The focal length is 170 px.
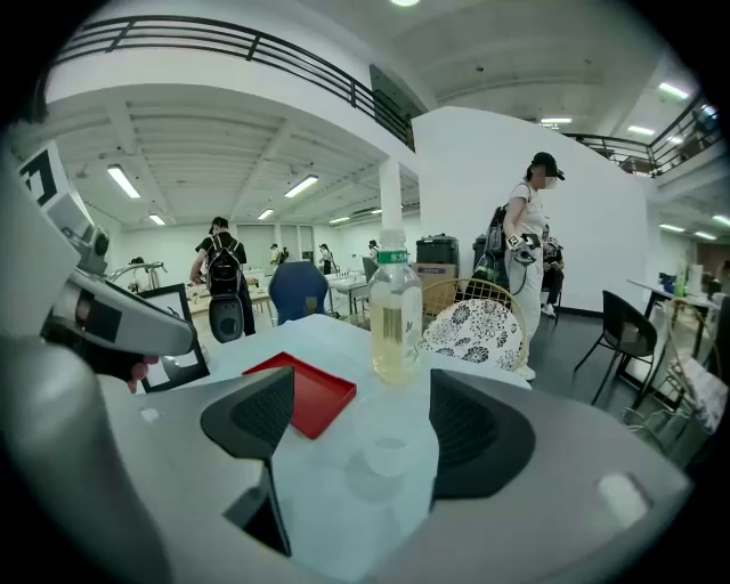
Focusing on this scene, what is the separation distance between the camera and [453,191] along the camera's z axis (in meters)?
2.410

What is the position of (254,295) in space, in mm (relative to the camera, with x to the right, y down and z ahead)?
(-1310, 90, 1880)

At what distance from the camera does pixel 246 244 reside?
4.831m

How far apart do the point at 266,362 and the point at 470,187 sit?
3.176m

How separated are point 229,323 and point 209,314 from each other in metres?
0.240

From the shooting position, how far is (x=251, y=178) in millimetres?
2485

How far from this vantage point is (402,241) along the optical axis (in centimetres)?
23.9

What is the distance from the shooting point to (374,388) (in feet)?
0.850

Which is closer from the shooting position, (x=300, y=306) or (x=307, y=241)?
(x=300, y=306)

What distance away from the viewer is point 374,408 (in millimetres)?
218

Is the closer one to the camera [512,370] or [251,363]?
[251,363]

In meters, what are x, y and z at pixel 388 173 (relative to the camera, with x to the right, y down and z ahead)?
(0.372, -1.731, 2.316)

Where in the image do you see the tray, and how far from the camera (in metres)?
(306, 392), 0.248 metres

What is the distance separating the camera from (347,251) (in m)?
5.638

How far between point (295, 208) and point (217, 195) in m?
2.174

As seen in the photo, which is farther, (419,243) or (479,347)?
(419,243)

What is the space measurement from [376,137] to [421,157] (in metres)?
1.160

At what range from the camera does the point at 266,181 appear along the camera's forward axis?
9.830 feet

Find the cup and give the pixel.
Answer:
(382,457)
